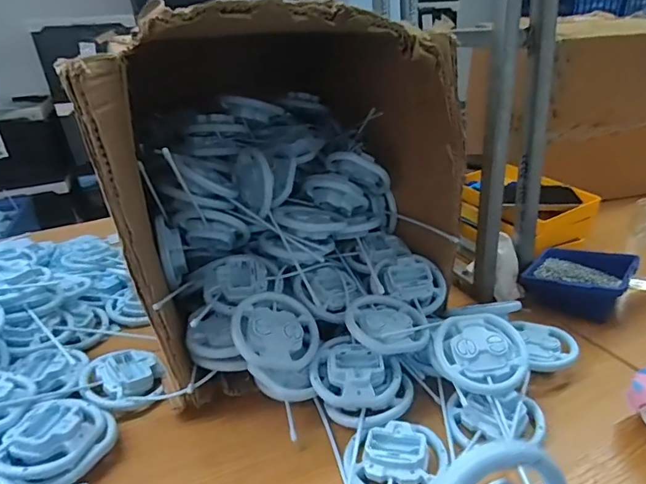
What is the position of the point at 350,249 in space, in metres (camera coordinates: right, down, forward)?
(0.044, 0.012, 0.721)

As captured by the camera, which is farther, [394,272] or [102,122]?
[394,272]

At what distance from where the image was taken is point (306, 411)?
1.795 feet

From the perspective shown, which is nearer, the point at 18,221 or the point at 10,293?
the point at 10,293

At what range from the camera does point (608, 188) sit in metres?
1.01

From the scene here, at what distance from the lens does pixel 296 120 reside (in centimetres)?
84.8

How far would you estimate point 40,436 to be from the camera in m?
0.50

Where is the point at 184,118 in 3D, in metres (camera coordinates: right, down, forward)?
(-0.222, -0.199, 0.778)

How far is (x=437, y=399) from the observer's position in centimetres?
53.8

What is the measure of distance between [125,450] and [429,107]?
0.54m

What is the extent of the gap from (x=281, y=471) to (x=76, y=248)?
70.6cm

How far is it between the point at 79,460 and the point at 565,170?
102.1 cm

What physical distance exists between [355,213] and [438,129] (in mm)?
201

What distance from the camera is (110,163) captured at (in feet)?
1.42

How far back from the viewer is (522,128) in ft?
2.01

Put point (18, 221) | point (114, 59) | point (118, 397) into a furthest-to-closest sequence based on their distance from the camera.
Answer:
point (18, 221), point (118, 397), point (114, 59)

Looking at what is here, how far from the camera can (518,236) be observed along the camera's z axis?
68.4cm

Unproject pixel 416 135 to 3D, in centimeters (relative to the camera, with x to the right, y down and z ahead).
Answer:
(13.3, -15.1, 65.3)

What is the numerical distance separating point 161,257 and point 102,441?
0.22 metres

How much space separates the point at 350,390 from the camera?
20.35 inches

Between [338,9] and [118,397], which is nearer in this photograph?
[338,9]

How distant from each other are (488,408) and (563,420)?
13.4 cm

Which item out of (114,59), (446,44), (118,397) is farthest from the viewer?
(118,397)
